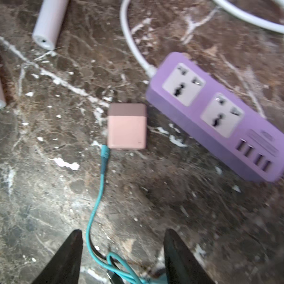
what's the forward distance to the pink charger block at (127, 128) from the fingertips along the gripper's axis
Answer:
Around 9cm to go.
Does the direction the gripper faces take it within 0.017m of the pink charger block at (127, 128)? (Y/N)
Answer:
N
